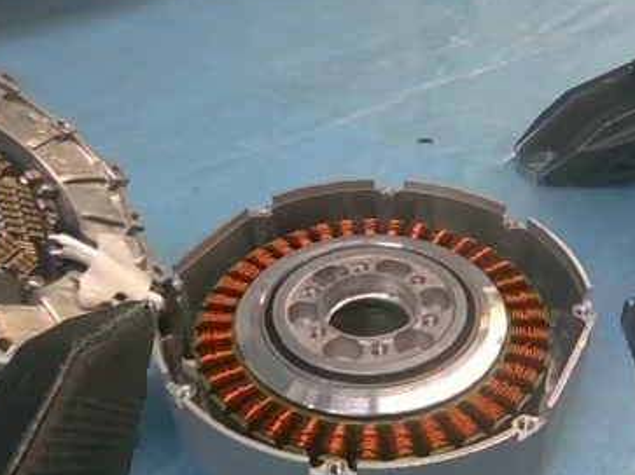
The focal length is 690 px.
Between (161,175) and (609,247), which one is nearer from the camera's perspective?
(609,247)

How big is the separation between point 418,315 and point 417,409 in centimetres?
2.5

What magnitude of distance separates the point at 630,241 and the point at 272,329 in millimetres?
145

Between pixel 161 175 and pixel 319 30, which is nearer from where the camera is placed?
pixel 161 175

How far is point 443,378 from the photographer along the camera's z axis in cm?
13.7

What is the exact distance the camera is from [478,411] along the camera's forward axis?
131mm

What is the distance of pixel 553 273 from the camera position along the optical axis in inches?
6.27

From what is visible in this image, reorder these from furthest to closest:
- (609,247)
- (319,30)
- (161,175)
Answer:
(319,30)
(161,175)
(609,247)

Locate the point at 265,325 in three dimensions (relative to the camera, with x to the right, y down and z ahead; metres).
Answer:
(-0.012, 0.020, 0.154)

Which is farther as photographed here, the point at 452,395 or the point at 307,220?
the point at 307,220

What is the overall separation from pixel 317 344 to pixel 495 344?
3.8cm

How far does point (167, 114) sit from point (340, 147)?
3.68 inches

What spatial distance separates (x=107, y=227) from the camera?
0.162 metres

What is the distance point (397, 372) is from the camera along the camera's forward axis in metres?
0.138

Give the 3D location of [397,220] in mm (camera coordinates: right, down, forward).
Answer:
(22, -4, 186)

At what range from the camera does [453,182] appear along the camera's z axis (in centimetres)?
27.4

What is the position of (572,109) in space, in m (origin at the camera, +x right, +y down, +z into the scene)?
(0.097, -0.049, 0.262)

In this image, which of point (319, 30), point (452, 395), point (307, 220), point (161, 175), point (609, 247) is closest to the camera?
point (452, 395)

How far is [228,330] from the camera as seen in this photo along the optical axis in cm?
15.7

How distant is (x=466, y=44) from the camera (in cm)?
41.1

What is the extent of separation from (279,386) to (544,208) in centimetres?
15.2

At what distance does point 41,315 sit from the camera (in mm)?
129

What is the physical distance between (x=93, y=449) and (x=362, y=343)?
2.96 inches
